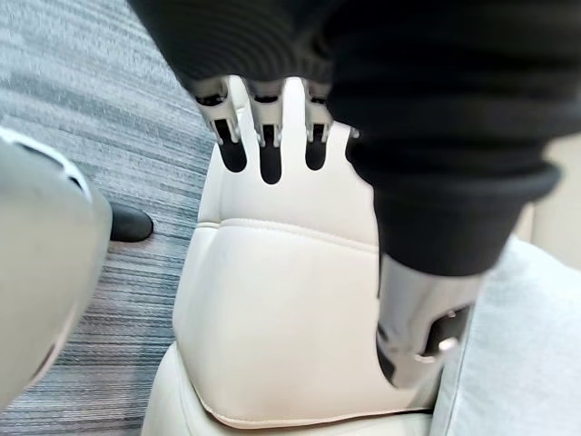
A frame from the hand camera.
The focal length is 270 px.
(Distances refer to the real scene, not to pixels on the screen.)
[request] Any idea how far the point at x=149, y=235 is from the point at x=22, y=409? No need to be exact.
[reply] 0.33 m
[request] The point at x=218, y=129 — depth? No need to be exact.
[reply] 0.14 m
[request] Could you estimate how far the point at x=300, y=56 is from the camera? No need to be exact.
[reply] 0.07 m
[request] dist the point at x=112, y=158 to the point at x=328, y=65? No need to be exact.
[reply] 0.56 m
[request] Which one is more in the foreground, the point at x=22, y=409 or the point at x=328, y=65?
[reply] the point at x=328, y=65
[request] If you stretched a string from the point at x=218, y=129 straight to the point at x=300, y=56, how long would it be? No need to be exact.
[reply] 0.09 m
